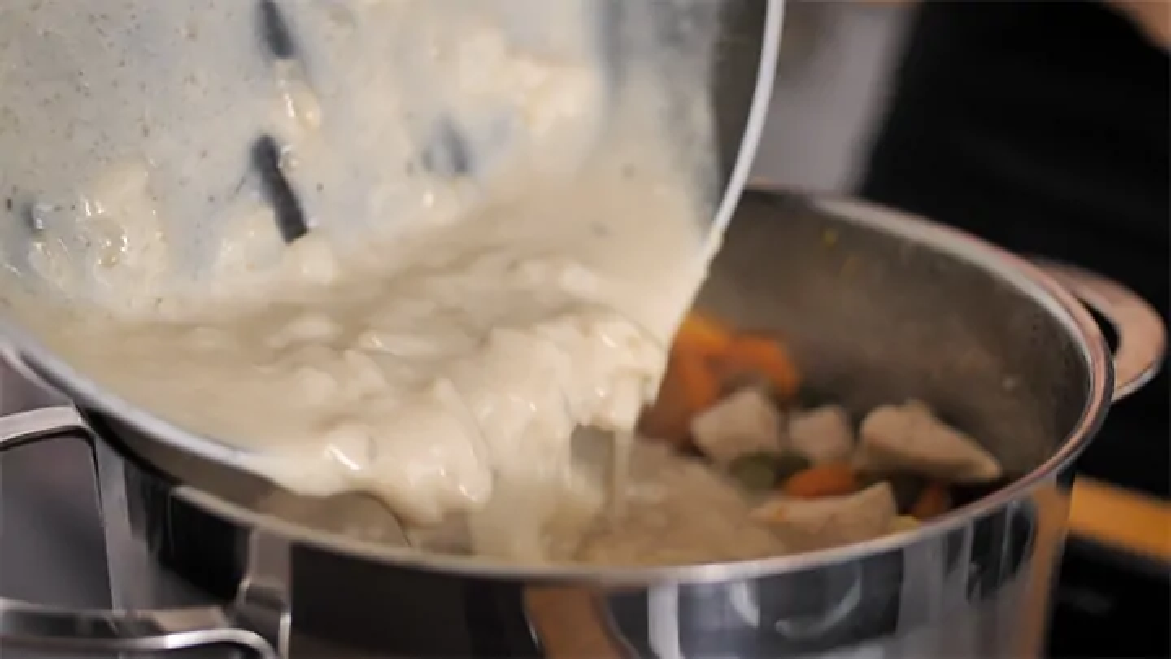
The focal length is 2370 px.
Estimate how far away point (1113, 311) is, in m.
0.543
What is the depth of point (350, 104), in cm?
52.7
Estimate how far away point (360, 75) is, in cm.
52.7
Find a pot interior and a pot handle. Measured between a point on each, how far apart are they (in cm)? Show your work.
Pot interior: pixel (838, 339), depth ~ 62.0 cm
Pot handle: pixel (1124, 322), depth ~ 53.8 cm
Gap across the image ~ 5.6 cm
Depth gap = 62.0 - 53.8 = 8.2 cm
Total distance = sqrt(gap across the image**2 + depth gap**2) = sqrt(5.6**2 + 8.2**2) = 9.9 cm
